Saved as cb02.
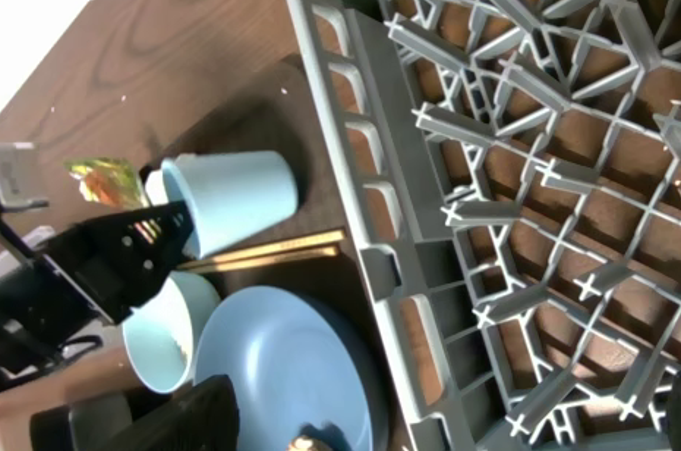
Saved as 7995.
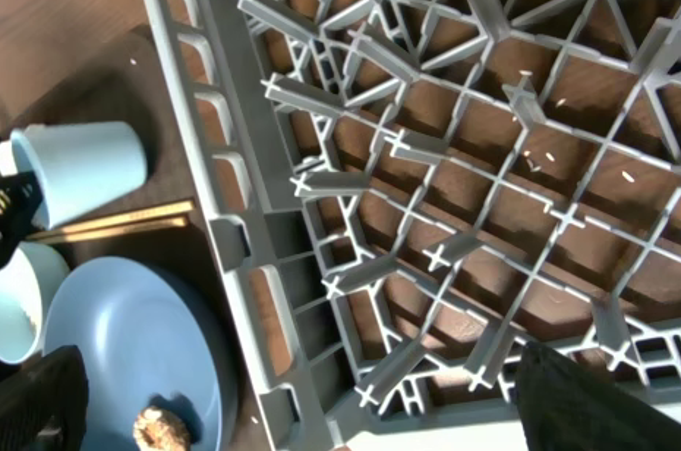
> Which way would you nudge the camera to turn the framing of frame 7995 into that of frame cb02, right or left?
left
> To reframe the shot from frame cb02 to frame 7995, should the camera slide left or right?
right
